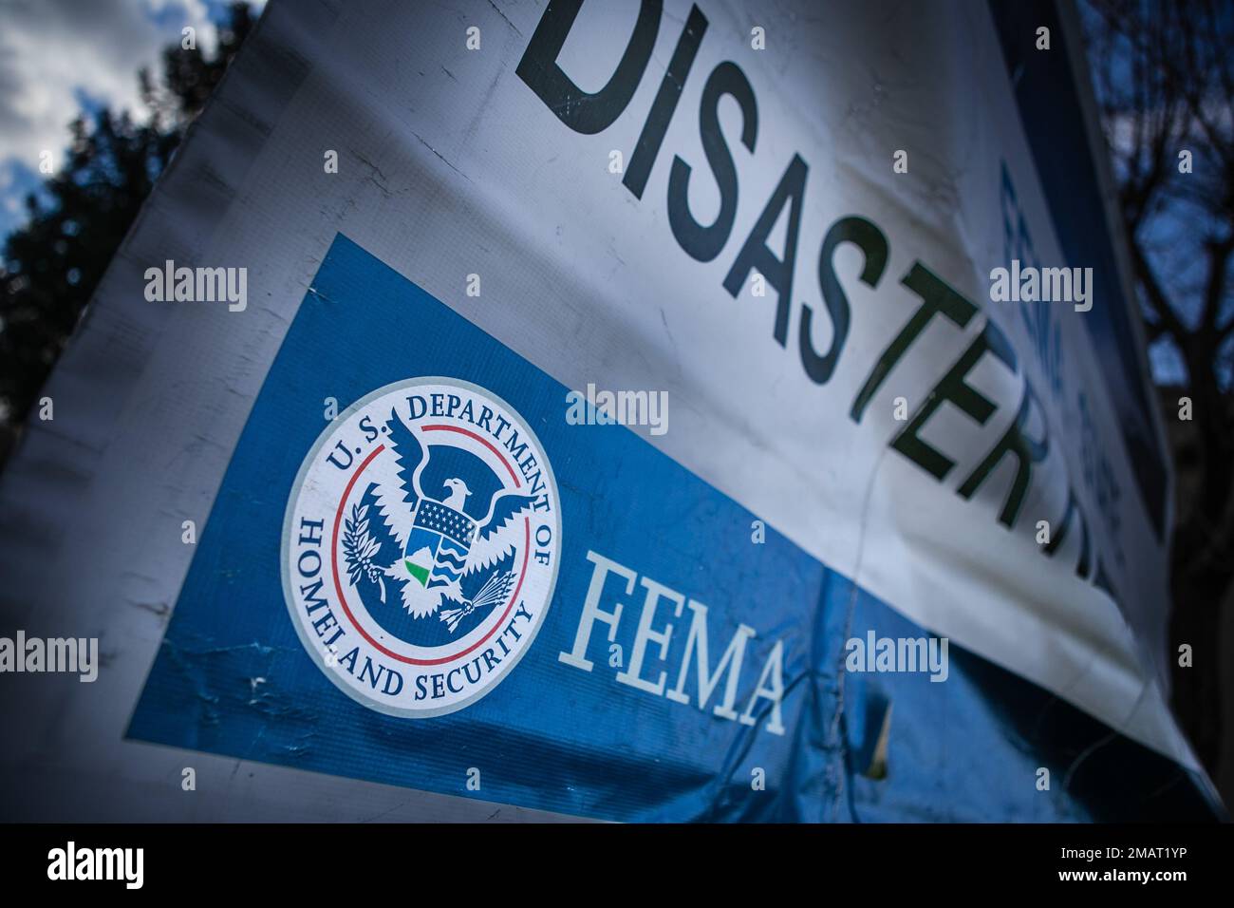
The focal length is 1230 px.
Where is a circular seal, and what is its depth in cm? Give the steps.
Position in the image: (420, 545)
Opposite edges: (396, 713), (448, 379)
Apparent size = sqrt((448 - 396)^2 + (713 - 379)^2) = 338 px
True size: about 24.0 cm
Depth = focal length * true size / apparent size = 1230 * 24.0 / 338 = 87.3 cm
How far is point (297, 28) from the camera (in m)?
0.807
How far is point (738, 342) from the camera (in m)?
1.077
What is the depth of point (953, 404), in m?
1.259
